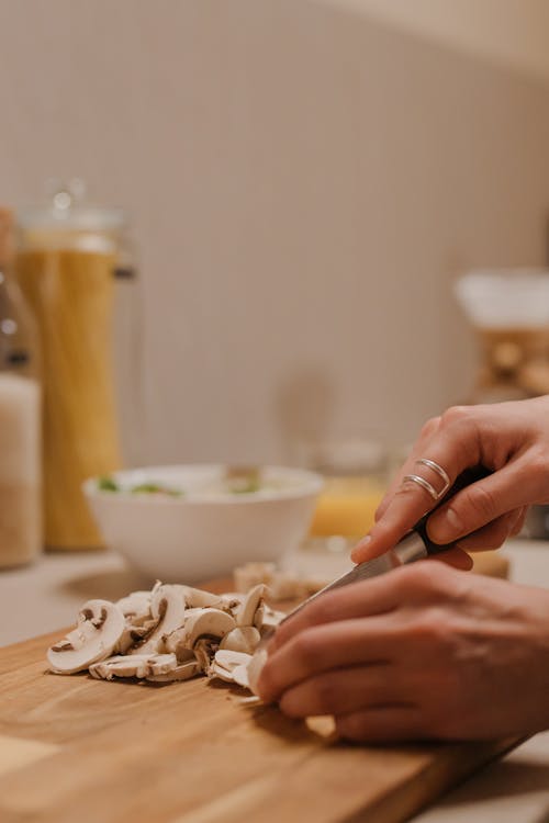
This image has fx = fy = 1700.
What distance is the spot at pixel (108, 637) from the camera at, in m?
0.99 metres.
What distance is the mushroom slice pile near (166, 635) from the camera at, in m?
0.98 metres.
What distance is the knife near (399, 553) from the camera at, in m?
0.97 metres.
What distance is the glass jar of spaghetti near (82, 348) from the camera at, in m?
1.36 metres.
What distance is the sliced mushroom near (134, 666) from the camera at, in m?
0.96 metres.
